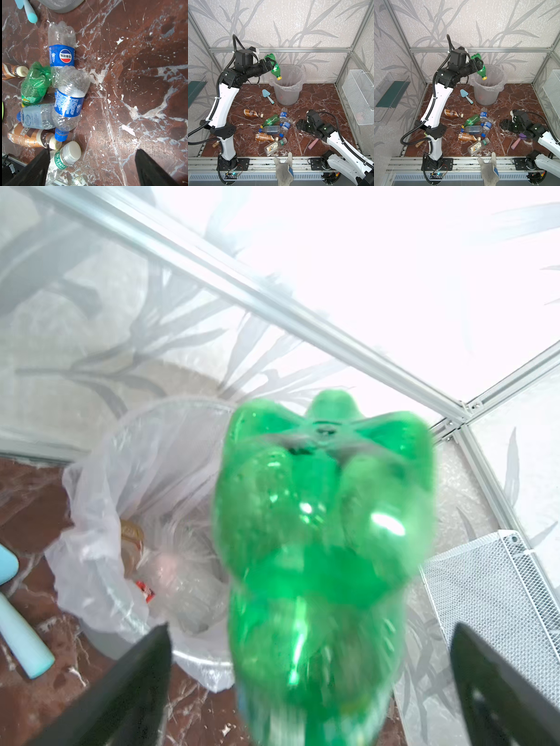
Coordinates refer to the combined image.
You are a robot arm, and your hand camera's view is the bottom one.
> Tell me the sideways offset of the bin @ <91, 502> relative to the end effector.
Should be 16.8cm to the left.
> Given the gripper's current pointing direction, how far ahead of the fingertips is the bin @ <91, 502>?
Close to 14.8cm.
